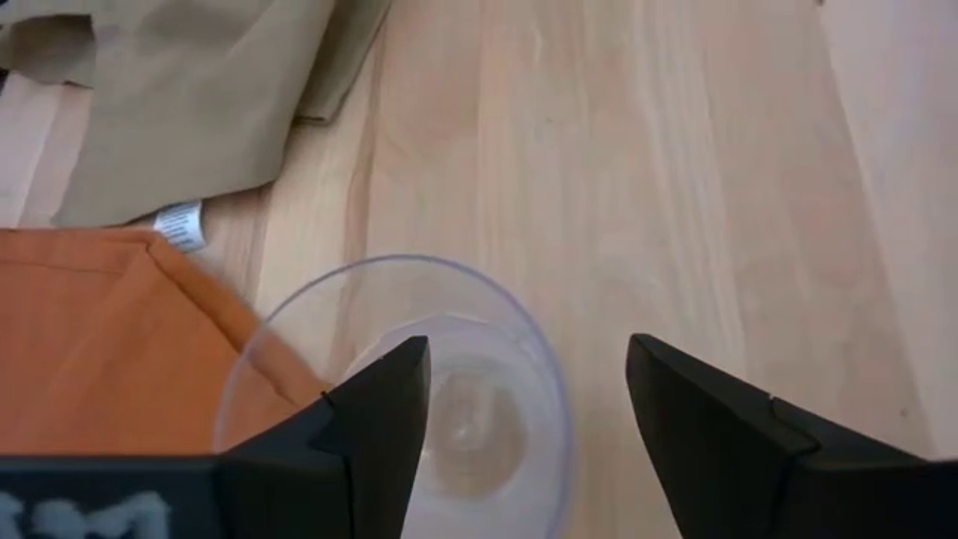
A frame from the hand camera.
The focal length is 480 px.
### Which sideways direction, as seen in the image, moves the gripper toward the tan cloth at [204, 62]?
left

### what vertical direction in the picture gets the gripper closer to the tan cloth at [204, 62], down or up?
up

### So if the arm pushes the gripper 8 centimeters forward, do the fingertips end up past the white tag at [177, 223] or not?
nope

### Moving the tan cloth at [204, 62] toward the white tag: up or down, as seen in the picture?
down

